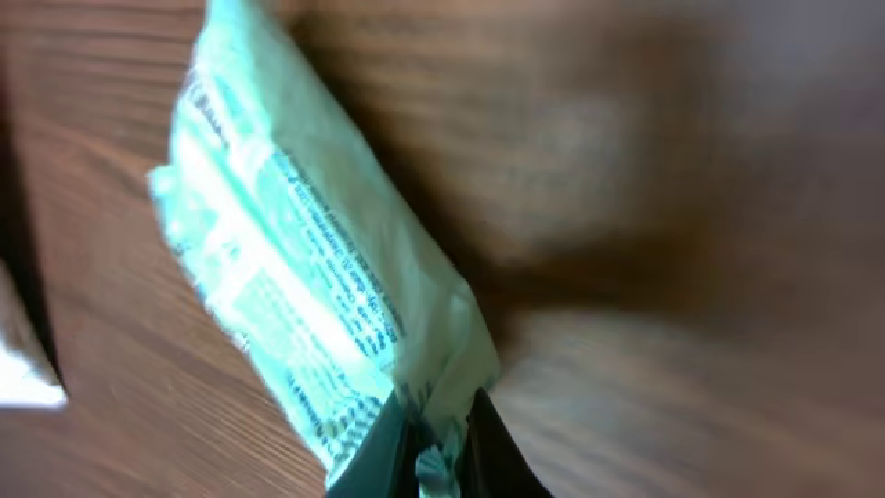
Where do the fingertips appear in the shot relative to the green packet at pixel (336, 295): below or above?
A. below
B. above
A. below
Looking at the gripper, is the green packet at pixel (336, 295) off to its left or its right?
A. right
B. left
B. left
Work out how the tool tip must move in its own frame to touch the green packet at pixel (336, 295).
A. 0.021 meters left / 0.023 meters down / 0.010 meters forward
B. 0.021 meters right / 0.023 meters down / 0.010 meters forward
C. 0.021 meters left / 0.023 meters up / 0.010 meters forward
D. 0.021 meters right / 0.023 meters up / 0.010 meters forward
C. 0.021 meters left / 0.023 meters up / 0.010 meters forward
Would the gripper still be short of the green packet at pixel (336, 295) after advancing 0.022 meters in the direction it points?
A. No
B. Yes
A. No
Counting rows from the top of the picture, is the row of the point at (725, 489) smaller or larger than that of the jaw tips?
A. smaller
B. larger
B. larger
